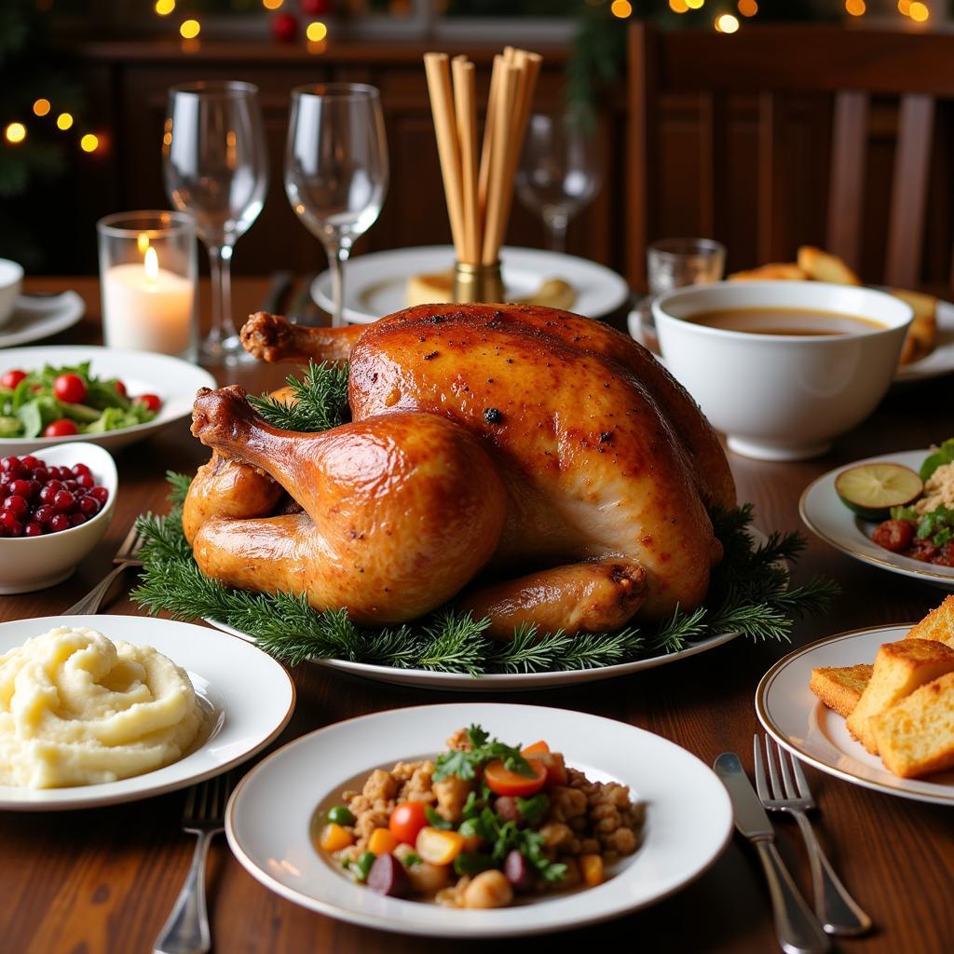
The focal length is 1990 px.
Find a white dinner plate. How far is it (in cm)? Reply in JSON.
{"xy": [424, 733], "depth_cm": 108.9}
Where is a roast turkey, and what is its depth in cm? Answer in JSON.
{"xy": [470, 476], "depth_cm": 115.3}
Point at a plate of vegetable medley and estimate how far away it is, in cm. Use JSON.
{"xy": [477, 822], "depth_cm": 99.0}
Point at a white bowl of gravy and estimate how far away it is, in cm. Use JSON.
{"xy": [783, 358], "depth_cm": 152.7}
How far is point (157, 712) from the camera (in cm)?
106.9
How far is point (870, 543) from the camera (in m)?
1.356
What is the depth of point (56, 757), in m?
1.038
